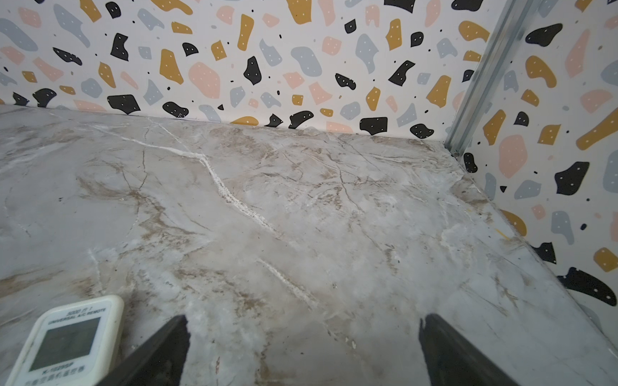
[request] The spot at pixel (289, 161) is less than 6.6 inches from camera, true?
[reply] no
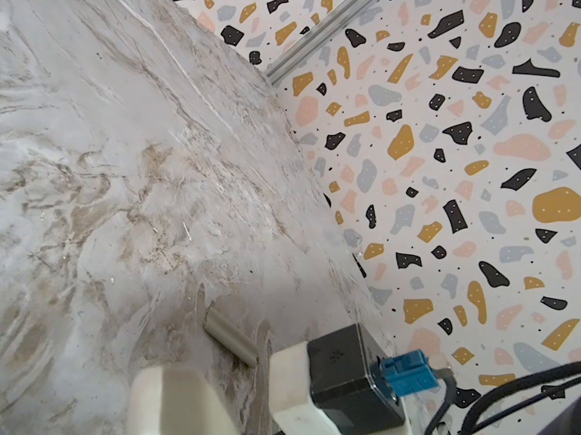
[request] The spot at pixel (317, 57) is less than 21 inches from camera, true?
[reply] no
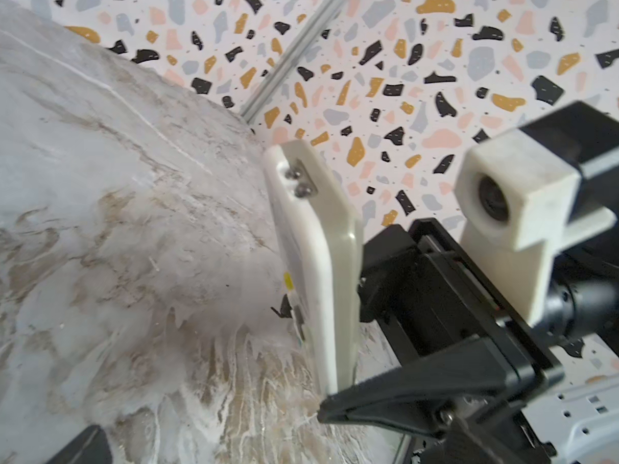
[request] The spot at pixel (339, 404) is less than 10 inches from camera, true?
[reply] yes
